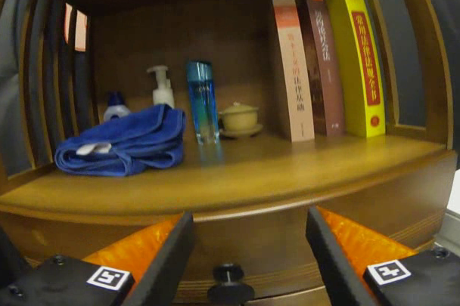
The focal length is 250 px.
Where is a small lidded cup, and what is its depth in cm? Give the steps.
Position in the image: (239, 119)
Opposite edges: (220, 122), (257, 117)
Span in pixels = √((257 − 220)² + (122 − 117)²) = 37 px
True span ≈ 7.3 cm
Depth = focal length × true span / span in pixels = 250 × 7.3 / 37 = 49.3 cm
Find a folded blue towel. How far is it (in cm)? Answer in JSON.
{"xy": [124, 143], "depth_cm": 29.1}
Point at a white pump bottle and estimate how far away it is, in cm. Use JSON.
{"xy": [162, 88], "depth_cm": 48.6}
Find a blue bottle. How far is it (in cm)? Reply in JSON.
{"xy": [202, 100], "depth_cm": 47.7}
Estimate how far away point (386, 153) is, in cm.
25.4
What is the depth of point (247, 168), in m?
0.28
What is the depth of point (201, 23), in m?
0.52
